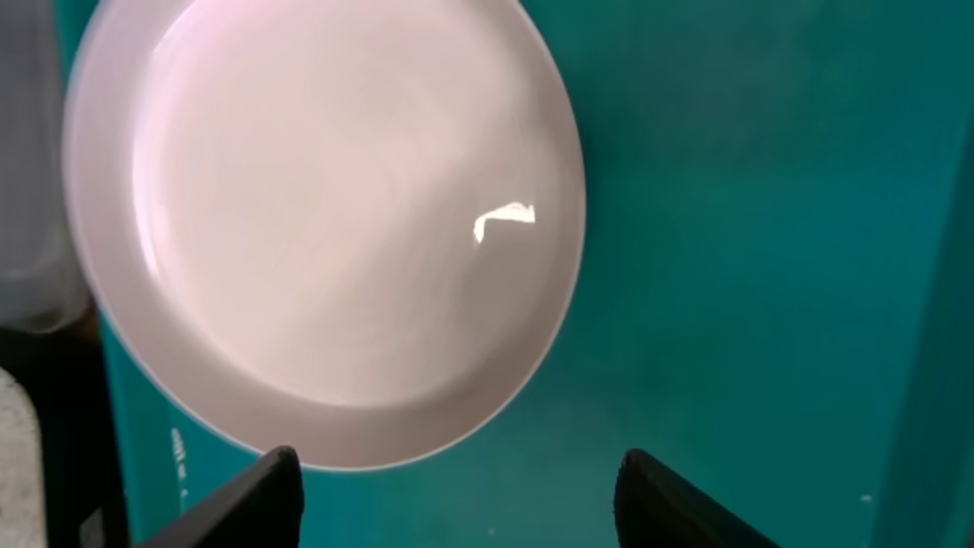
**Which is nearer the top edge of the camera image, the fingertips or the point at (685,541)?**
The fingertips

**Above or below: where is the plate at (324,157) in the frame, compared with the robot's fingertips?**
Above

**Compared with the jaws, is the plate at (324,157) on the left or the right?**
Left

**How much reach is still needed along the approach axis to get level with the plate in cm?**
10.9 centimeters

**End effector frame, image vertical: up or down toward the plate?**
Up

